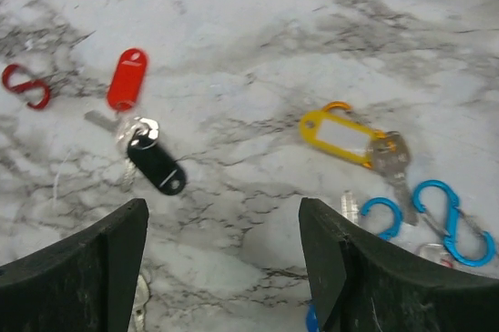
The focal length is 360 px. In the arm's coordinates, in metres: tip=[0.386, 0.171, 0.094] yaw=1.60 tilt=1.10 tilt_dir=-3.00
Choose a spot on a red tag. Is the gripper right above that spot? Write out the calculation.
Red tag: at (129, 75)
Going straight down, the gripper lands at: (254, 215)
Error right in the picture: about -0.086 m
Error up in the picture: about 0.101 m
Picture right, in the arm's axes = (cos(yaw), sin(yaw)) = (cos(1.60), sin(1.60)) = (-0.029, 1.000)
Picture up, in the arm's axes = (-sin(yaw), cos(yaw)) = (-1.000, -0.029)
Move = error right * picture right + error up * picture up = -0.086 * (-0.029, 1.000) + 0.101 * (-1.000, -0.029) = (-0.099, -0.089) m
Target = tip + move = (0.386, 0.171) + (-0.099, -0.089) = (0.287, 0.082) m
Distance to move = sqrt((-0.099)^2 + (-0.089)^2) = 0.133 m
Lined up (within 0.02 m)? 0.133 >= 0.02, so no
